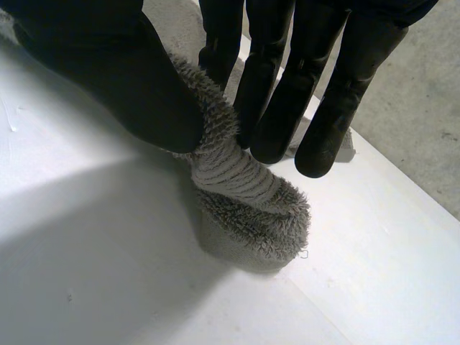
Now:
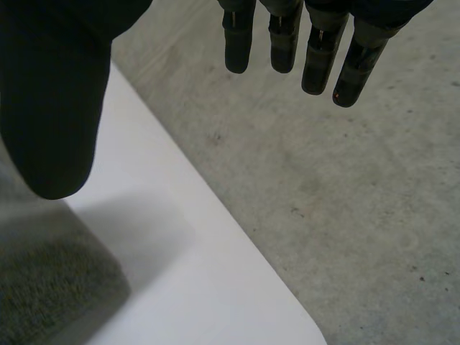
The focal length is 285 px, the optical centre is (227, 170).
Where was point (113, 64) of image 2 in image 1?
[248, 40]
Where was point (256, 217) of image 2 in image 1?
[403, 148]
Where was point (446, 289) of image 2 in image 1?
out of view
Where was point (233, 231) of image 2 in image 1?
[385, 162]
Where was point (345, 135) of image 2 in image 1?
out of view
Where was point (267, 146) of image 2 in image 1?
[408, 80]
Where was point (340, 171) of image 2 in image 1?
out of view
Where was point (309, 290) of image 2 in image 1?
out of view
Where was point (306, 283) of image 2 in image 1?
out of view
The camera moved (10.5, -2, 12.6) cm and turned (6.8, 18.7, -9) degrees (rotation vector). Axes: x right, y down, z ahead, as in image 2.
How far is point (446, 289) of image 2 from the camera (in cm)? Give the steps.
In image 1: out of view, so can't triangulate
Estimated depth ≈ 49.3 cm
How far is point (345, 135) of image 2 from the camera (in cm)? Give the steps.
In image 1: out of view, so can't triangulate
Estimated depth ≈ 50.7 cm
